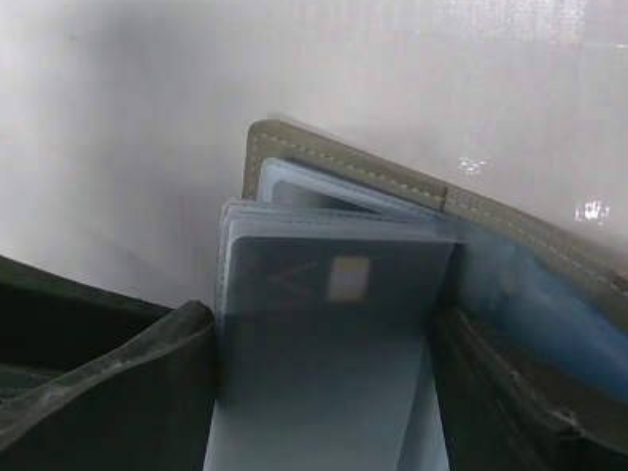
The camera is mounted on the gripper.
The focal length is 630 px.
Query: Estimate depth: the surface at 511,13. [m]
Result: 0.126 m
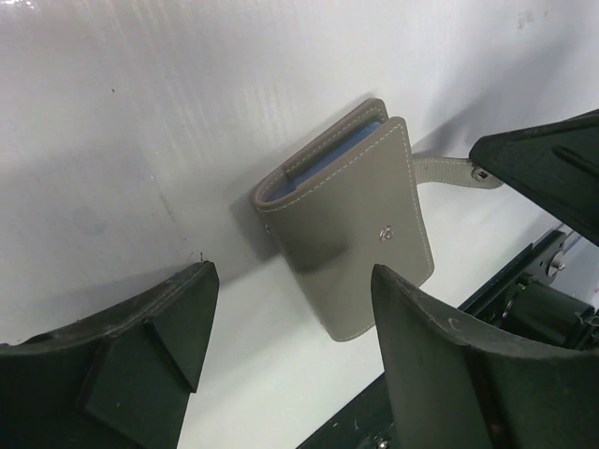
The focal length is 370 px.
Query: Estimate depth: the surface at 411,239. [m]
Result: 0.184 m
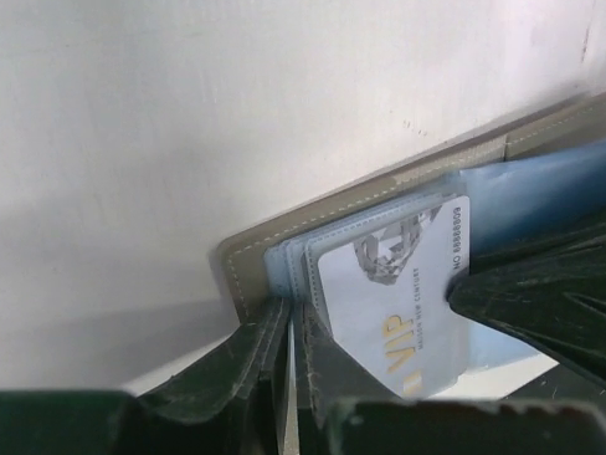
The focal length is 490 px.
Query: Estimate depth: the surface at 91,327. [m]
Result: 0.125 m
